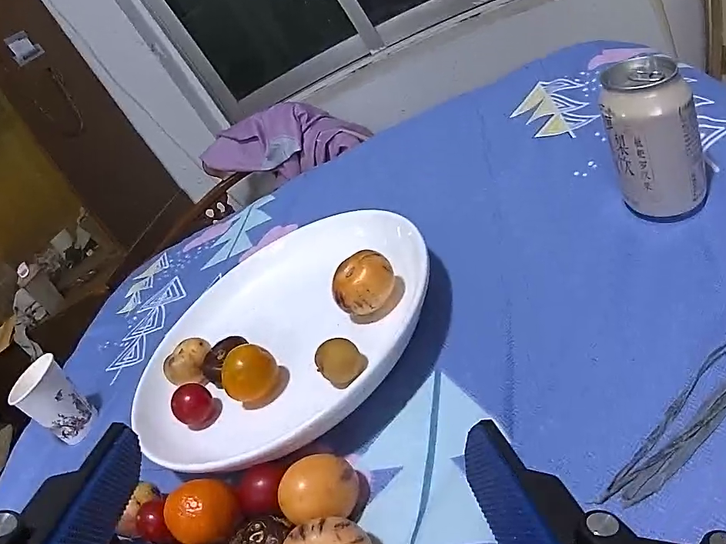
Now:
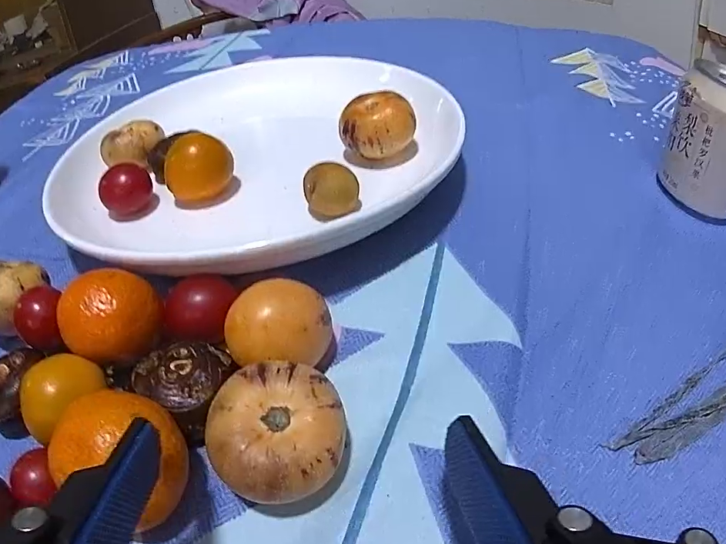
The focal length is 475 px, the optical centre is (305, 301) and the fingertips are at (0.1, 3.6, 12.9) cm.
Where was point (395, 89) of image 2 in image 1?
[367, 245]
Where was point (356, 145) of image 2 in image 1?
[350, 310]
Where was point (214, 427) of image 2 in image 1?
out of view
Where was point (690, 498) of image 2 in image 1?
[688, 518]
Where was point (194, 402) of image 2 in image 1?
out of view
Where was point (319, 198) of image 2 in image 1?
[330, 372]
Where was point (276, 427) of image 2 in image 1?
out of view
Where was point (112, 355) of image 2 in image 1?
[210, 540]
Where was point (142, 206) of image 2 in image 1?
[209, 414]
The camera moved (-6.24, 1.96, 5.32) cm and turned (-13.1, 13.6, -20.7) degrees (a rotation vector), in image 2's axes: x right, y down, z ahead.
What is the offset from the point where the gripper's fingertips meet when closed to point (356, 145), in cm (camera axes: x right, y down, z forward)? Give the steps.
Same point in image 1: (350, 310)
Lens distortion: small
With the camera's turn undone = (350, 310) rotated by (13.1, -13.6, 20.7) degrees = (252, 197)
Parallax in x = 252 - 356 = -104 px
Pixels from centre = 252 - 305 = -53 px
Depth = (focal length × move right - pixels from centre × move ahead) / parallax = (475 × (-6.24) - (-53) × 5.32) / (-104) = (-2964 - (-281.96)) / (-104) = -2682.04 / (-104) = 25.8 cm
Right of the camera ≈ 2.9 cm
Down from the camera ≈ -8.8 cm
Offset = (right, down, depth) - fingertips = (2.9, -8.8, 25.8) - (0.1, 3.6, 12.9) = (2.8, -12.4, 12.9) cm
Between the fingers? no
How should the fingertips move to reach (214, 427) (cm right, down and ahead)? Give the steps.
Same point in image 1: out of view, so can't triangulate
Estimated depth ≈ 14.1 cm
Right of the camera ≈ -2.8 cm
Down from the camera ≈ 3.9 cm
Offset = (right, down, depth) - fingertips = (-2.8, 3.9, 14.1) - (0.1, 3.6, 12.9) = (-2.9, 0.3, 1.2) cm
Between the fingers? maybe
